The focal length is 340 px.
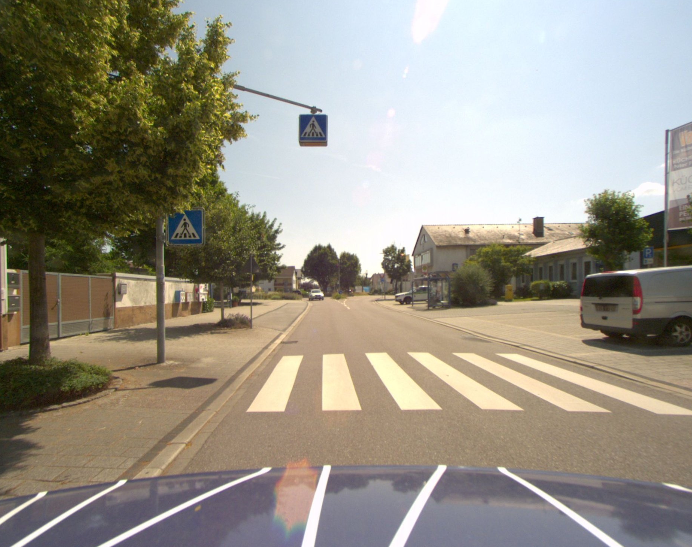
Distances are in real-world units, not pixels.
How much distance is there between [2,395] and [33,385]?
1.12 feet

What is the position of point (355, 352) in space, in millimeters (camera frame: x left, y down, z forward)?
(-221, 2108, 8941)

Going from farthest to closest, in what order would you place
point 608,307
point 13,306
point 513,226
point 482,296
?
point 513,226 > point 482,296 > point 608,307 > point 13,306

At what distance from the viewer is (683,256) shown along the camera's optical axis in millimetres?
18158

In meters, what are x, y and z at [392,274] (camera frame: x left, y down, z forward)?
(-6.37, 0.21, 48.45)

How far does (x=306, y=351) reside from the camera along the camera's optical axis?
374 inches

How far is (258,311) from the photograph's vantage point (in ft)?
78.5

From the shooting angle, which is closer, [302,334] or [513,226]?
[302,334]

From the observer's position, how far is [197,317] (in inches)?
711

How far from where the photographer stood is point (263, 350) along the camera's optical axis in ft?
31.6

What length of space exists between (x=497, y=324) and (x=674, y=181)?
7.78 metres

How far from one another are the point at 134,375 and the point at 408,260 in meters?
44.1

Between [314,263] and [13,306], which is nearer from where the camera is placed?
[13,306]

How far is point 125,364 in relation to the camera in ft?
23.4

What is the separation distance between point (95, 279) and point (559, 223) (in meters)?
61.4

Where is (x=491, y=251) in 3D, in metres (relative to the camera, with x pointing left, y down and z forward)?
(-13.68, -1.94, 33.48)

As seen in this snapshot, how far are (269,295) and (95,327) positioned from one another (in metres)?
44.6

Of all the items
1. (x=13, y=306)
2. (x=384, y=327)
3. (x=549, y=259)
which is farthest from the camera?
(x=549, y=259)

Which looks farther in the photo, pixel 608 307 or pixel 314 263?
pixel 314 263

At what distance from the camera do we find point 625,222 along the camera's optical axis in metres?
15.3

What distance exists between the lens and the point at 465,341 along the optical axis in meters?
11.1

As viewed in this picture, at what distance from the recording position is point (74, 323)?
961cm

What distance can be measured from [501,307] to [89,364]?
22.9 metres
